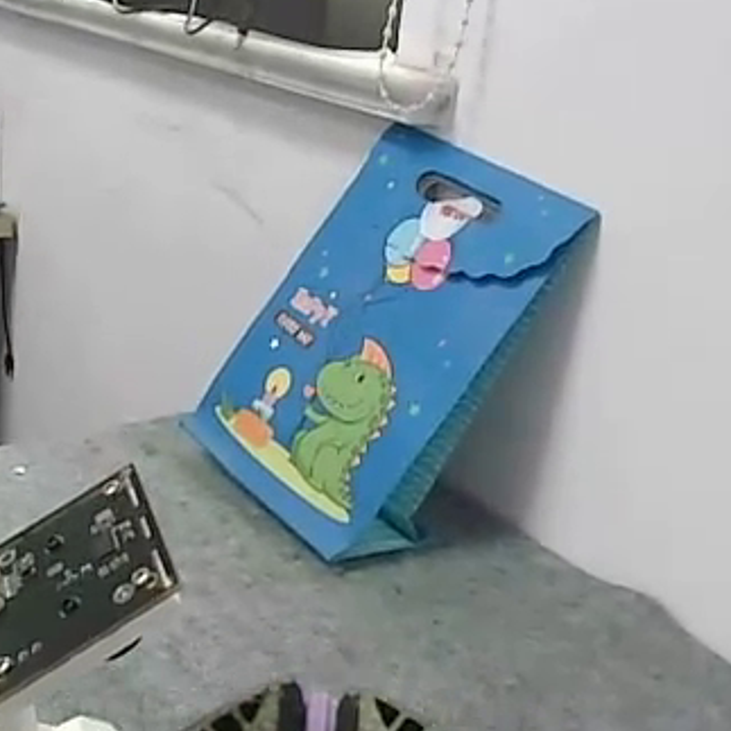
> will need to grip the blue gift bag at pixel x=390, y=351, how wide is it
around 289 mm
